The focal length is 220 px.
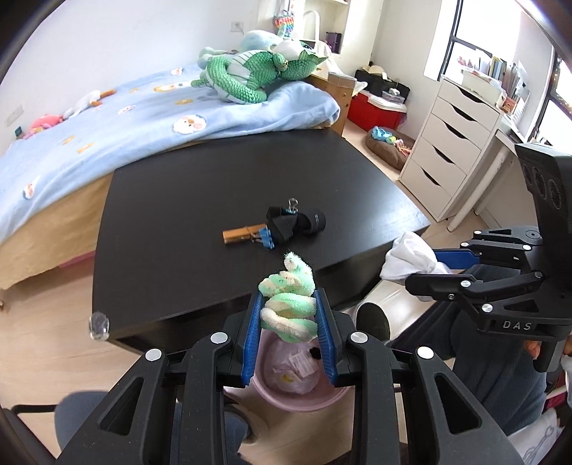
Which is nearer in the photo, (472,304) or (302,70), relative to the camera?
(472,304)

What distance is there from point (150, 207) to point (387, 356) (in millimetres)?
382

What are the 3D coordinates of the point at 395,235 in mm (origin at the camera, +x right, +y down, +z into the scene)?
(177, -11, 335)

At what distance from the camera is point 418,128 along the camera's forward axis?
1354 millimetres

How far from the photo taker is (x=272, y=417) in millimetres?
438

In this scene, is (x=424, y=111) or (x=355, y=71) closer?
(x=424, y=111)

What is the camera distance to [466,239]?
3.061 feet

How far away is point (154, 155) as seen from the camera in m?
0.416

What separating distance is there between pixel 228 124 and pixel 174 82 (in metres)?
0.811

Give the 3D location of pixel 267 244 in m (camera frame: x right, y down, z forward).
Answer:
(-0.027, 0.003, 0.287)

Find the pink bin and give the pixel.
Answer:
[286,395]

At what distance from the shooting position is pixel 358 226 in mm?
336

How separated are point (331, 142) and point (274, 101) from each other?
0.661 feet

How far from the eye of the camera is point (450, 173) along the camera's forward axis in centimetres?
80.2

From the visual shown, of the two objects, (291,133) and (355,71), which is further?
(355,71)

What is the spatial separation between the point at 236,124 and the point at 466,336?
610mm

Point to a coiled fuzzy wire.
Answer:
(289, 304)

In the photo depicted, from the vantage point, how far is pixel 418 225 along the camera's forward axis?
358 millimetres

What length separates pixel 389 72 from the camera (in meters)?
1.289
